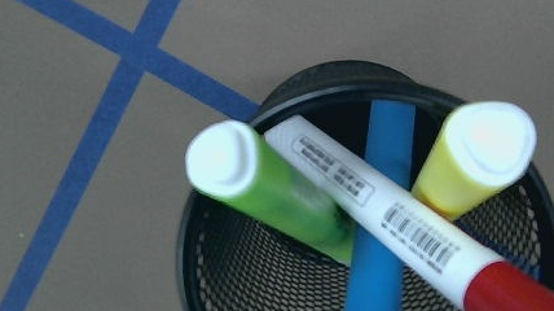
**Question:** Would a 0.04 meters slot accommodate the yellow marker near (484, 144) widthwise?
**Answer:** Yes

